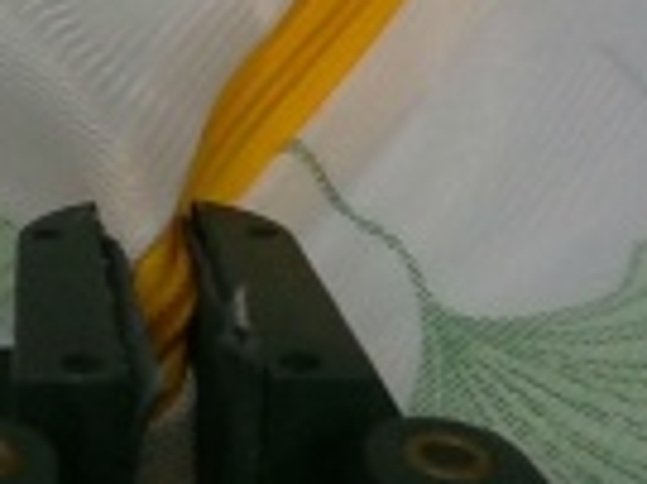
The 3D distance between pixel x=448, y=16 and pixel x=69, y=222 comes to 6.3 cm.
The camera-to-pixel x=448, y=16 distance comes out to 13.9 cm.
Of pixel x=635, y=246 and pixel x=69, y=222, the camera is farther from pixel x=635, y=246.
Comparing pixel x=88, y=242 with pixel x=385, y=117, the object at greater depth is pixel x=385, y=117.
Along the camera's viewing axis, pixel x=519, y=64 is 14.6 cm out.
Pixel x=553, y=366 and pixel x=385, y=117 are 3.4 cm apart.
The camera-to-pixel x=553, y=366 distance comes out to 12.9 cm.
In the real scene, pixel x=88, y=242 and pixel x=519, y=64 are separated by 7.3 cm, point to point.
